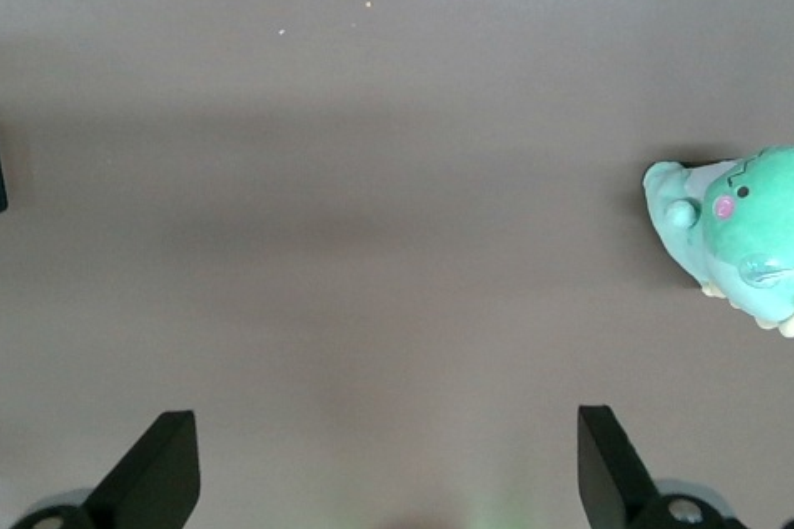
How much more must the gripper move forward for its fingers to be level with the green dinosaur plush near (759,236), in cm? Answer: I'd say 26.4 cm.
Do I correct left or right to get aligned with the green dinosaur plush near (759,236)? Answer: Right, that's it.
